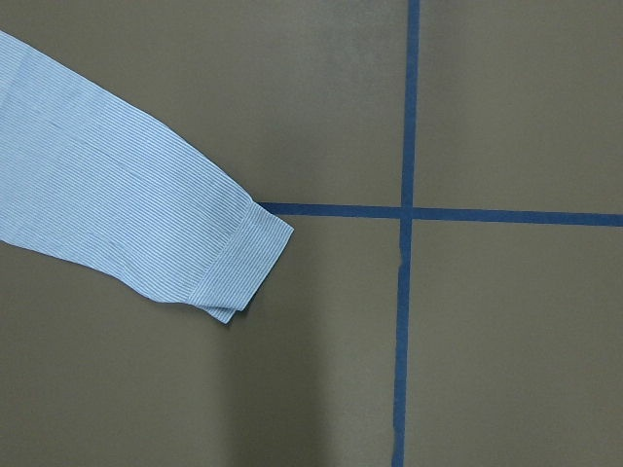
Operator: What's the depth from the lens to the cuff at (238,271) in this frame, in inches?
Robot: 15.2 inches
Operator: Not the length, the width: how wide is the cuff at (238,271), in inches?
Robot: 1.7 inches
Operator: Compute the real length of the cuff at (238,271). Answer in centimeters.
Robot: 9.9 centimeters
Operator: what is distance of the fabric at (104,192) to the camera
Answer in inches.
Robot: 16.0 inches
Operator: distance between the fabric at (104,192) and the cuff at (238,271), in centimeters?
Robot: 14.4 centimeters
